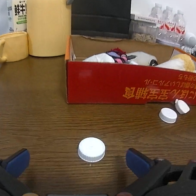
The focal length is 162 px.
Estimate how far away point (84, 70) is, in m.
0.22
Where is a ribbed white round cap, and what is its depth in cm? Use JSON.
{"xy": [91, 149], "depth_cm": 16.9}
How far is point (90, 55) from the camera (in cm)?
42.6
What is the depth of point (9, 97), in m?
0.27
